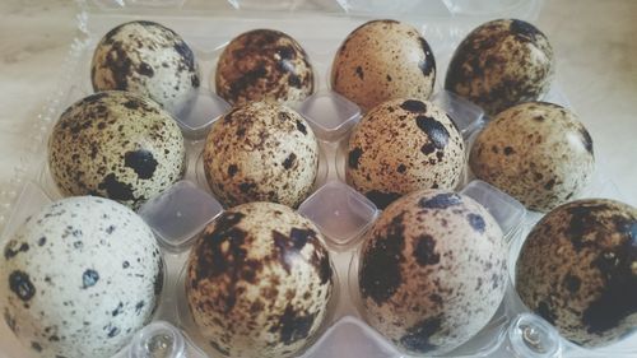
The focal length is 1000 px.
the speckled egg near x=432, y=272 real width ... 2.5 cm
